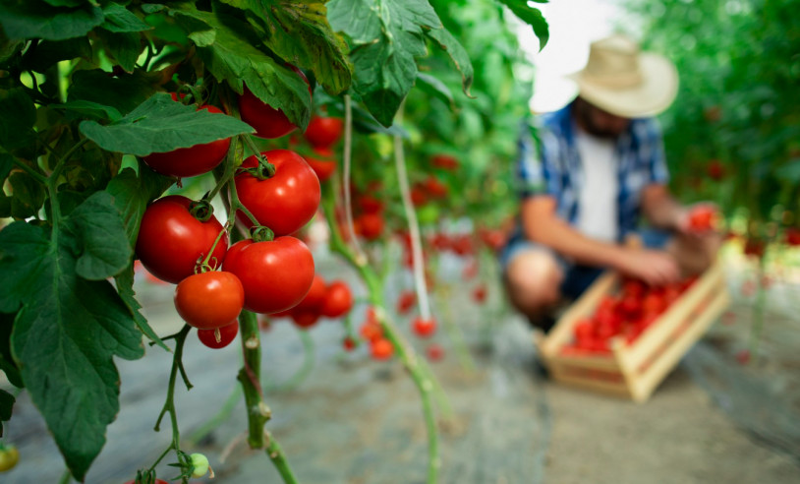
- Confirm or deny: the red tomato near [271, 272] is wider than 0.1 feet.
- yep
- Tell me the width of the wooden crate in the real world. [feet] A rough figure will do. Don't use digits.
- one foot
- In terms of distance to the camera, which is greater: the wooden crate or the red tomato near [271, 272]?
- the wooden crate
